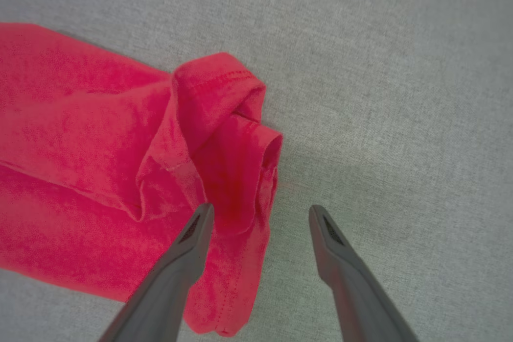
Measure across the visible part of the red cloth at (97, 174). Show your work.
Real size ≈ 13.8 cm
Opposite edges: (79, 290), (117, 55)
Size in the image = √((117 − 79)² + (290 − 55)²) = 238 px
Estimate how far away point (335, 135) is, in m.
0.16
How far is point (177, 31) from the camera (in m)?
0.15
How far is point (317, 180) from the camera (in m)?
0.16
